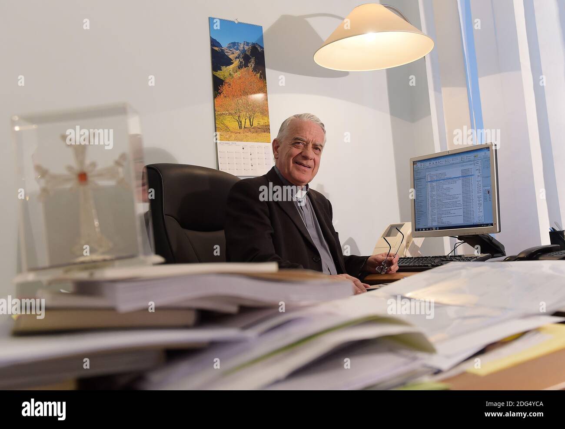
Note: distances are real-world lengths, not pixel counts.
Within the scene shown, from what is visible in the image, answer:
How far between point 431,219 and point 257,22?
5.09 feet

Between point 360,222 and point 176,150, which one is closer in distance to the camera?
point 176,150

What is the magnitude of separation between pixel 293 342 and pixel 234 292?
0.16 ft

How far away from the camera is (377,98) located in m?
3.10

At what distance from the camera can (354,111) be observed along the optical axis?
9.87 ft

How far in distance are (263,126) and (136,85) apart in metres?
0.74

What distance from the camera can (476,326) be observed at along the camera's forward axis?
0.38 meters

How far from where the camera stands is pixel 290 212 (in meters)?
1.94

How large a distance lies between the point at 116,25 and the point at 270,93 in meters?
0.92

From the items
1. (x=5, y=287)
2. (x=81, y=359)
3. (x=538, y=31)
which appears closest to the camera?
(x=81, y=359)

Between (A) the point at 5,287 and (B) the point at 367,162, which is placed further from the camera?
(B) the point at 367,162

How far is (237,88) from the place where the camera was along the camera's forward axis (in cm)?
254

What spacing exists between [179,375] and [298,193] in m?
1.86

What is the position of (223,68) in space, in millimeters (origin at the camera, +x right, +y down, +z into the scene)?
(-334, -825, 2506)

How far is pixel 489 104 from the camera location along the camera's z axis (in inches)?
98.1

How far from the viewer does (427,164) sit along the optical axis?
2.18m

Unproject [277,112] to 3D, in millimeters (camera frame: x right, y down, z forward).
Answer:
(-33, -624, 2693)

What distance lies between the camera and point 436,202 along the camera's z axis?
2.12 metres

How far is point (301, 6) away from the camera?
9.27ft

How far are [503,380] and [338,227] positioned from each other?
2540 millimetres

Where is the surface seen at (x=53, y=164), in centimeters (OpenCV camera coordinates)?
(-20, -4, 39)

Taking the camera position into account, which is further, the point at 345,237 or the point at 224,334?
the point at 345,237

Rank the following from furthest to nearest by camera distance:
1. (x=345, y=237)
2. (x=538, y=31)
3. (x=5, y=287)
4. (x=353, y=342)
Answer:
1. (x=345, y=237)
2. (x=538, y=31)
3. (x=5, y=287)
4. (x=353, y=342)
